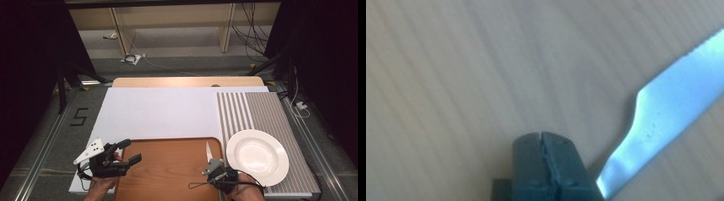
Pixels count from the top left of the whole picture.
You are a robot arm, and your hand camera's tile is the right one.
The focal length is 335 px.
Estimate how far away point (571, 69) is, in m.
0.12
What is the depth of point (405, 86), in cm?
11.2
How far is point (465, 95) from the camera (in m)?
0.12
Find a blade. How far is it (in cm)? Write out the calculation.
Pixel: (715, 60)
Edge pixels: (679, 59), (716, 98)
Apparent span = √((716 − 679)² + (98 − 59)²) = 54 px
Physical span ≈ 2.1 cm
Distance = focal length × physical span / apparent span = 335 × 2.1 / 54 = 13.0 cm
